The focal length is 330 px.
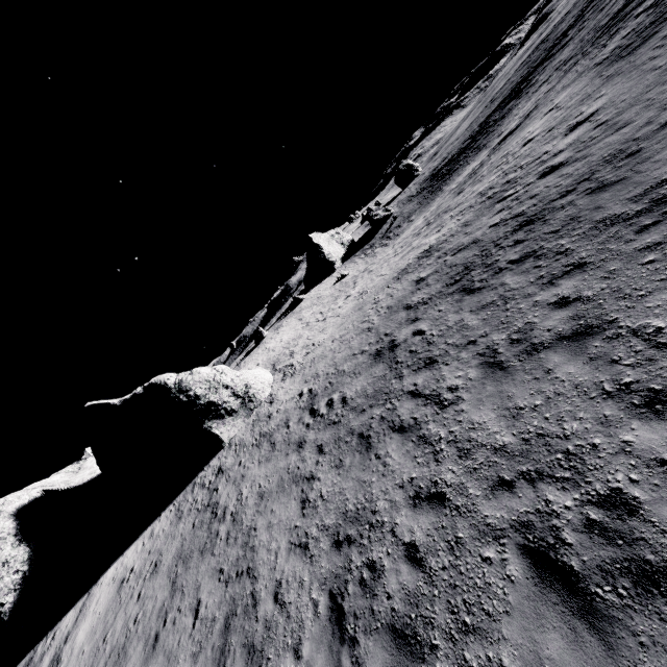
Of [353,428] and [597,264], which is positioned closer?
[597,264]

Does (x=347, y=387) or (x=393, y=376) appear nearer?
(x=393, y=376)

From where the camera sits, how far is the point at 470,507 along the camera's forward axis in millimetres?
5559

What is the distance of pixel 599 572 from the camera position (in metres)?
3.76

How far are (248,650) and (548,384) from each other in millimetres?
8418

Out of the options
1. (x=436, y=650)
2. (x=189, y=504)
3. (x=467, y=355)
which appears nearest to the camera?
(x=436, y=650)

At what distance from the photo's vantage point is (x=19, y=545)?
17.6 m

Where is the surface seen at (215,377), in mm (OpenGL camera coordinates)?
(-7254, -2716, -20453)

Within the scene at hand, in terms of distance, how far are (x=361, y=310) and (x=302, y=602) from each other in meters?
15.8

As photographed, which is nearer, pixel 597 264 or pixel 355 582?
pixel 355 582

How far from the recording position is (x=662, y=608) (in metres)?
3.23

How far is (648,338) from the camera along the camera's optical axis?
16.7 feet

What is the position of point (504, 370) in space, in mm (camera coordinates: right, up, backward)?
(3639, -785, -7078)

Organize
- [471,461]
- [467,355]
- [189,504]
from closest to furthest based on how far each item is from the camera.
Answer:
[471,461] < [467,355] < [189,504]

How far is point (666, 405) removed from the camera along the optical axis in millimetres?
4309

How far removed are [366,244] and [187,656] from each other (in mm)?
54754

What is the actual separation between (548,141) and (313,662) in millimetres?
19881

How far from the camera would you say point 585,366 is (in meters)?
5.63

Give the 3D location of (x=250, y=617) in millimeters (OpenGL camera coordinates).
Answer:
(-1987, -6812, -8000)

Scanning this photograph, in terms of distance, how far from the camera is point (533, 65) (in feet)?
131

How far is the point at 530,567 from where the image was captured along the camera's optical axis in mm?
4312

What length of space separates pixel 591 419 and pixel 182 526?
55.4 feet

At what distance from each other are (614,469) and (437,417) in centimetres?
367
